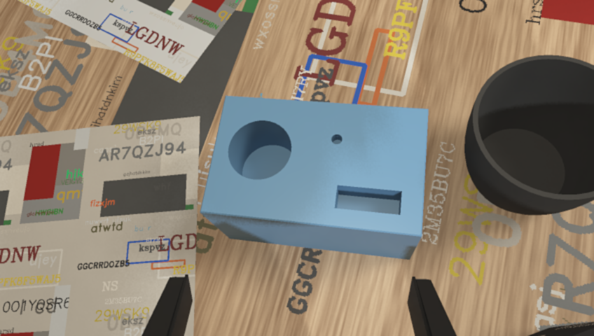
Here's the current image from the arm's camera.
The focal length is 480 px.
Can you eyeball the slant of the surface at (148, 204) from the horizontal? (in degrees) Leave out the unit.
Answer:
0
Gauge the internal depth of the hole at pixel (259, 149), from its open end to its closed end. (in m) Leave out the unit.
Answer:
0.03
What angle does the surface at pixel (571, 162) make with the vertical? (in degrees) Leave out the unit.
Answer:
21
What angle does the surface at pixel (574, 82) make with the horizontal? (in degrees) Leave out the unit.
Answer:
87
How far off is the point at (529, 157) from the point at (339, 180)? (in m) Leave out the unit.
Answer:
0.11
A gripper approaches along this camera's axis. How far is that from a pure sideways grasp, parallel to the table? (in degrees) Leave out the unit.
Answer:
68
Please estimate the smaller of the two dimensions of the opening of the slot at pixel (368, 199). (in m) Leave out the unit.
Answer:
0.01
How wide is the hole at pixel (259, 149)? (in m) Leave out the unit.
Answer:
0.03
